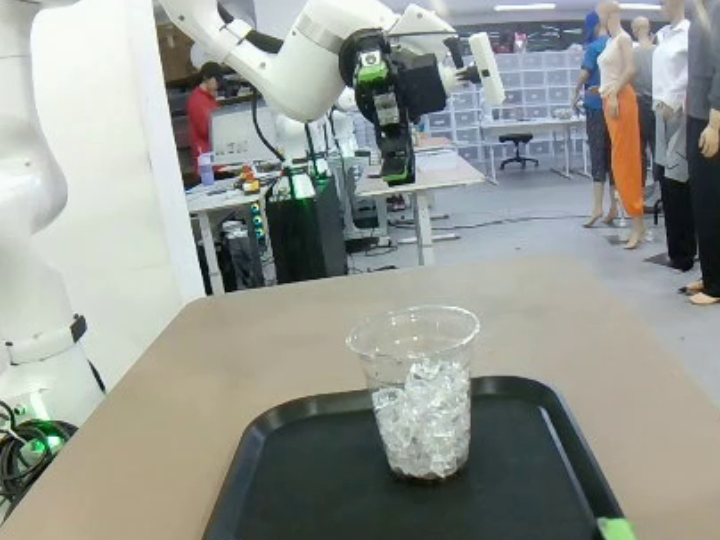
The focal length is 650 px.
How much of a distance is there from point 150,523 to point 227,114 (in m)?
3.591

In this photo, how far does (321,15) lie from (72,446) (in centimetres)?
55.1

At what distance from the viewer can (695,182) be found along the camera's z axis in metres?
2.945

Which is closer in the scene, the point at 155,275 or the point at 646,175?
the point at 155,275

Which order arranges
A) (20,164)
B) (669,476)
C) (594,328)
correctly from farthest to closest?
(20,164)
(594,328)
(669,476)

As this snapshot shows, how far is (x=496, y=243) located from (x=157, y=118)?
10.567 feet

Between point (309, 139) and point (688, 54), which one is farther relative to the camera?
point (309, 139)

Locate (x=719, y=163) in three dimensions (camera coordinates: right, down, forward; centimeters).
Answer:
(175.2, -56.5, 284.0)

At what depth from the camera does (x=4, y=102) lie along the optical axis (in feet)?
2.351

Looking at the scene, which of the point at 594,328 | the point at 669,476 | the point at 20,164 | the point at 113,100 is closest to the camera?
the point at 669,476

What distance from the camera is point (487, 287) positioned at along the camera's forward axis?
81.1 centimetres

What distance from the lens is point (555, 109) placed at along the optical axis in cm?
574.2

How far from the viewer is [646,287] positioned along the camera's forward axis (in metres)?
3.378

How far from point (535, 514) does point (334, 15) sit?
59.8 centimetres

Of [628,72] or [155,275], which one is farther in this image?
[628,72]

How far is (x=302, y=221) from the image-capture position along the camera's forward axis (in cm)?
315.0

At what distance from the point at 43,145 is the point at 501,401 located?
0.678 m

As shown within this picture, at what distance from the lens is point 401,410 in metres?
0.402

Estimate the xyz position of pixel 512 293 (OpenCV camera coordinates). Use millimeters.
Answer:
(185, 26, 775)

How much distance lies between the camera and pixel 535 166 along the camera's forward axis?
234.31 inches

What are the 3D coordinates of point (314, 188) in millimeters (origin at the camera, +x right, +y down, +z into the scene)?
(-227, -414, 3243)

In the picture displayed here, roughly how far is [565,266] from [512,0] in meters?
5.370

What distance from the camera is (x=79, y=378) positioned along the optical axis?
84.0 centimetres
